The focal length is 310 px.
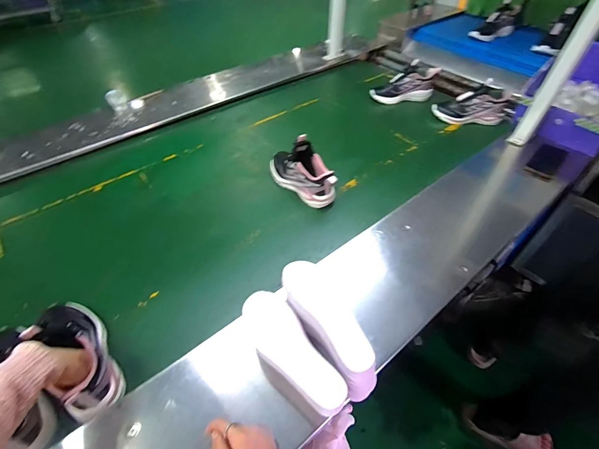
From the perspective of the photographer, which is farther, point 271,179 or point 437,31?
point 437,31

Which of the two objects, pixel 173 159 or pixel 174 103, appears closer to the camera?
pixel 173 159

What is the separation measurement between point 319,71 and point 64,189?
1130 mm

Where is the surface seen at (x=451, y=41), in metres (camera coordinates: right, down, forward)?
(0.684, -0.824, 1.413)

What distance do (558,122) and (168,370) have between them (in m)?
1.20

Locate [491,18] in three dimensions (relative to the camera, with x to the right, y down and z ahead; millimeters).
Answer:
(822, -881, 1345)

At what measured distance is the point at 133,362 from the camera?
564 millimetres

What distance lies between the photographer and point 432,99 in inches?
47.81

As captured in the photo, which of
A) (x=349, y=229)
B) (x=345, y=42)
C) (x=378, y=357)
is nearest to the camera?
(x=378, y=357)

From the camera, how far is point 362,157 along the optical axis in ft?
3.23

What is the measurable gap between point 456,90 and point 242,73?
2.927 feet

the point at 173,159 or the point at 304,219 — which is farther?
the point at 173,159

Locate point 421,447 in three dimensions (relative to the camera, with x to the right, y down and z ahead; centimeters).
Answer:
(39.8, 72.9, 102.6)

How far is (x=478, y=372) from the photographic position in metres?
1.20

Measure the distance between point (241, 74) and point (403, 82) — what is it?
67.2 centimetres

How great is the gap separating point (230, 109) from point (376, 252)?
2.724 feet

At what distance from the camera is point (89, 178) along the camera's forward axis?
1.05 metres

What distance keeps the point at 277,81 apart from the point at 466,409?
143.9 cm

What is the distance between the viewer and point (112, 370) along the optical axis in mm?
532

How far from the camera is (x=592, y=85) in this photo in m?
0.97

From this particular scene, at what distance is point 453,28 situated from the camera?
1.50 m

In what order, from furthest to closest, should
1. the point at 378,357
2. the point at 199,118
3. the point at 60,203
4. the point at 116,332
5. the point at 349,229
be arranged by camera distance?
1. the point at 199,118
2. the point at 60,203
3. the point at 349,229
4. the point at 116,332
5. the point at 378,357

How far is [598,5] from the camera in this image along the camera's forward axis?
0.72 m
